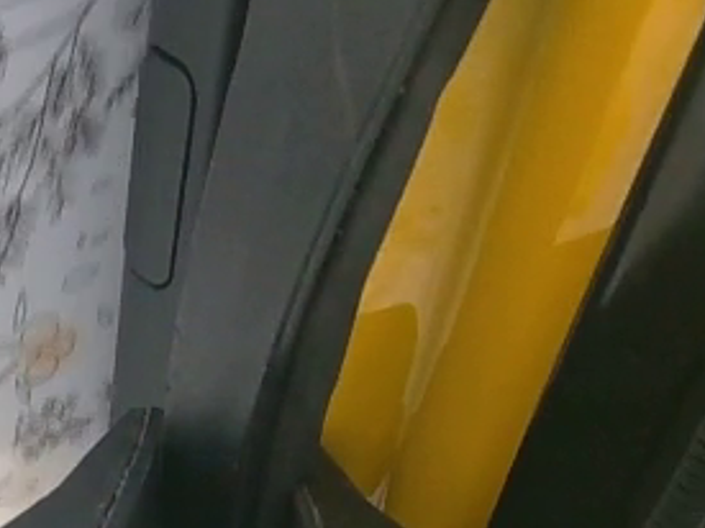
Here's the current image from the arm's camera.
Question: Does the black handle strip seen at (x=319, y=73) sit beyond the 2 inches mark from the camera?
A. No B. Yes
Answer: B

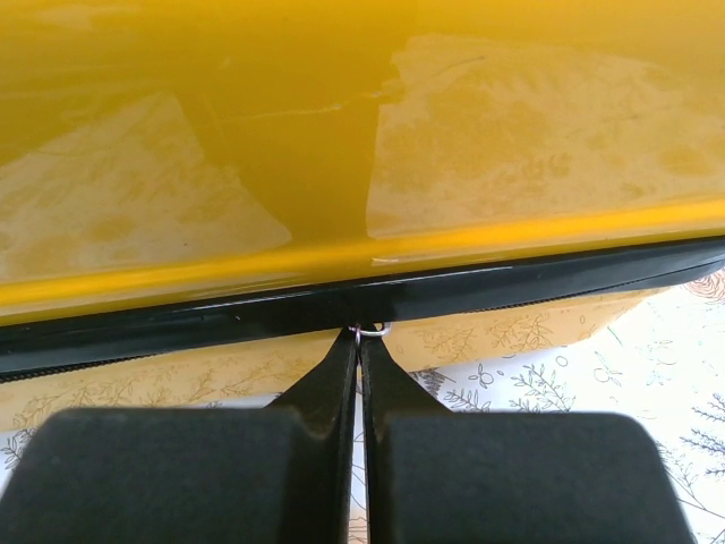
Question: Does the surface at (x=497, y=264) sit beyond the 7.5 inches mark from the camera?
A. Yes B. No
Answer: B

